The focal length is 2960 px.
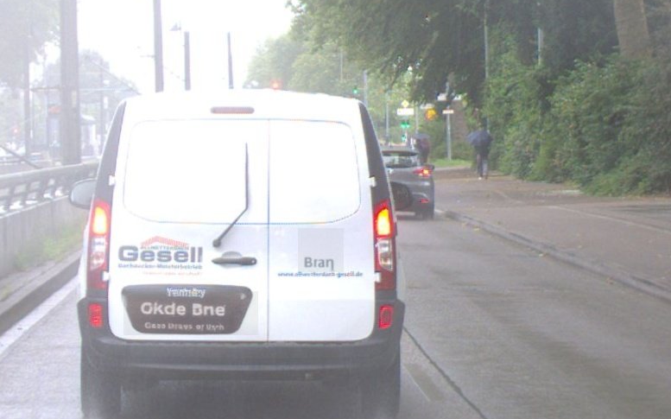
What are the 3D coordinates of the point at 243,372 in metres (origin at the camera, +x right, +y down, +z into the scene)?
(-0.47, 0.83, 15.03)

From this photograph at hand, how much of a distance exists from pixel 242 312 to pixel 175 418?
1362 millimetres

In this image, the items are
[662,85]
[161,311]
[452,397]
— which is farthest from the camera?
[662,85]

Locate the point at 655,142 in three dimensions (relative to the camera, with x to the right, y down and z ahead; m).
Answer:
(7.55, -1.59, 70.06)

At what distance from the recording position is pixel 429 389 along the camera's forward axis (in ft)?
60.5

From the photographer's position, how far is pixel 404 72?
1497 centimetres

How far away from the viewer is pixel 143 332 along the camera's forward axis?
15.0 metres

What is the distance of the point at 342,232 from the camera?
15.1m

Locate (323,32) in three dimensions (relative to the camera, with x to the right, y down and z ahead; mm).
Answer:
(-60, -893, 15004)

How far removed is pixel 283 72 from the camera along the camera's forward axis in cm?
1504

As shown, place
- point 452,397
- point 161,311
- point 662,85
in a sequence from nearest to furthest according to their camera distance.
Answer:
point 161,311
point 452,397
point 662,85

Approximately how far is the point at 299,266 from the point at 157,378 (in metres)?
0.91

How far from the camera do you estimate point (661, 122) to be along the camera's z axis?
69.2 m

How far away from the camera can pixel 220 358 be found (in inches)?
590

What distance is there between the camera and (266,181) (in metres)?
15.0

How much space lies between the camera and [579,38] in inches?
3052

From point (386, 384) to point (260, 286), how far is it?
2.71 ft

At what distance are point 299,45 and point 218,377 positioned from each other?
68.0 inches

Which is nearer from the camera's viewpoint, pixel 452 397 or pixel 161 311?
pixel 161 311

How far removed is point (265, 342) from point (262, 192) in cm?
76

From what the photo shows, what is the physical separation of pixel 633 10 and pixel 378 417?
61233 millimetres

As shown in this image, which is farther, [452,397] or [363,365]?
[452,397]
